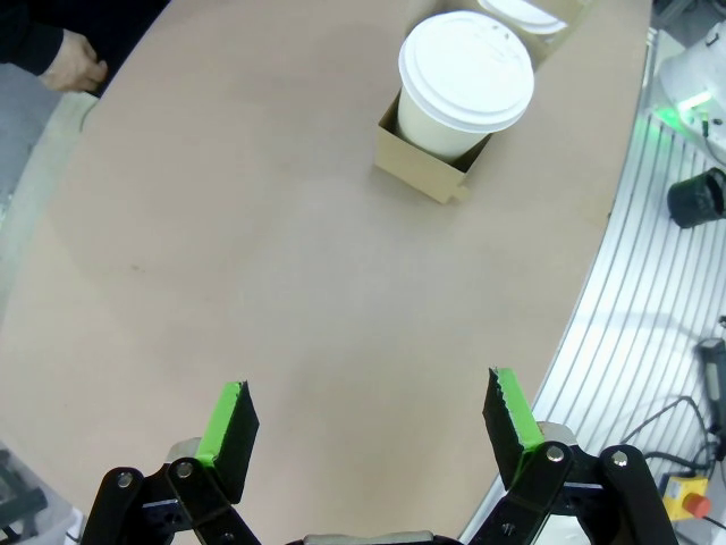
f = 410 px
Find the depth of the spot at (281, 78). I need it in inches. 16.2 in
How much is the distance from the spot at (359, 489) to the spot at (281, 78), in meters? 0.444 m
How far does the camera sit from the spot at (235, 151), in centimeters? 40.6 cm
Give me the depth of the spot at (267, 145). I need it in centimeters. 40.6 cm
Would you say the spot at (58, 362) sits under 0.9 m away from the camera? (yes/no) Yes
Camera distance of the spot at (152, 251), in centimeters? 39.7 cm
